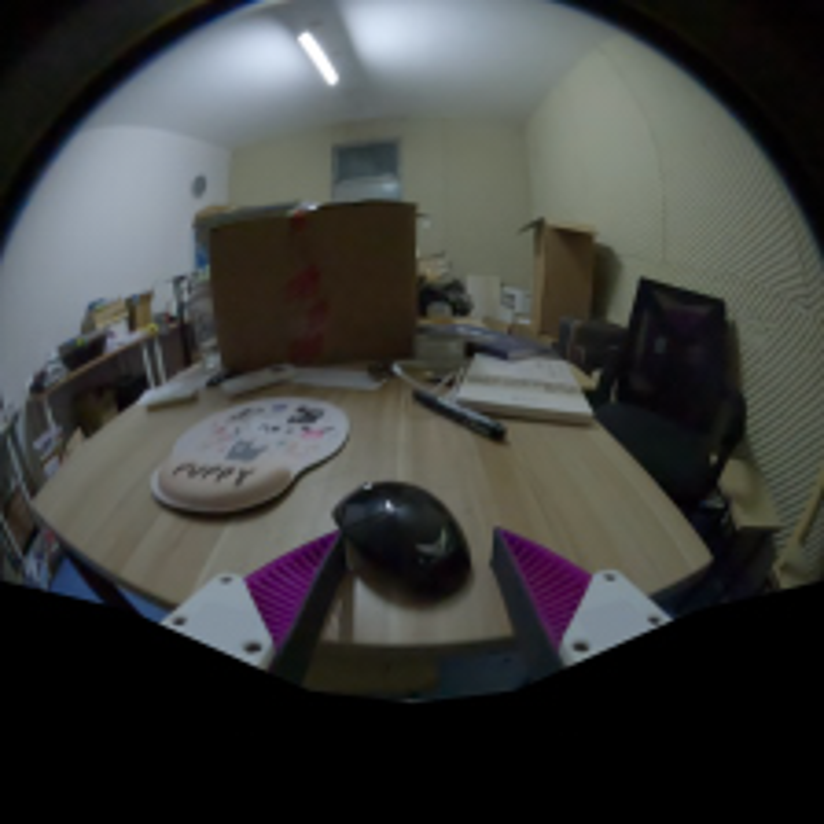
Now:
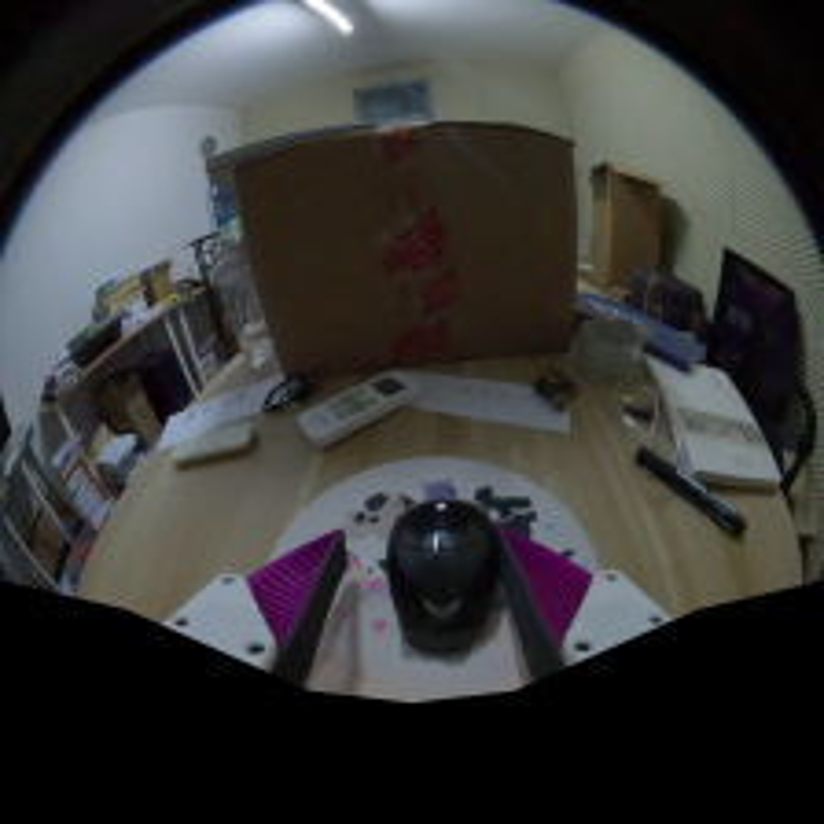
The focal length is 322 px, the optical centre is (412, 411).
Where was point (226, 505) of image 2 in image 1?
[172, 419]
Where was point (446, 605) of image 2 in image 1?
moved
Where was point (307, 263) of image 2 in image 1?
[242, 294]
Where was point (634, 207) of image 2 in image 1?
[566, 259]
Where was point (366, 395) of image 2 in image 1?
[264, 373]
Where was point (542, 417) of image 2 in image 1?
[363, 383]
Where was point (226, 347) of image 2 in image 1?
hidden
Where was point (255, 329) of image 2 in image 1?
[210, 343]
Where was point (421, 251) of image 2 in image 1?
[306, 289]
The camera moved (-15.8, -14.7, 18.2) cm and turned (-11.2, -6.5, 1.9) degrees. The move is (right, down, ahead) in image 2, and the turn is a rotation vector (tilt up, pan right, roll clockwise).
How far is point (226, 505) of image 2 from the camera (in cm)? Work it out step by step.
In image 1: (172, 419)
Lens distortion: too large to triangulate
Depth by eye: about 25.8 cm
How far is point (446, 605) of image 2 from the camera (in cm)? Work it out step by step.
In image 1: it moved, so can't triangulate
Depth by eye: about 12.8 cm
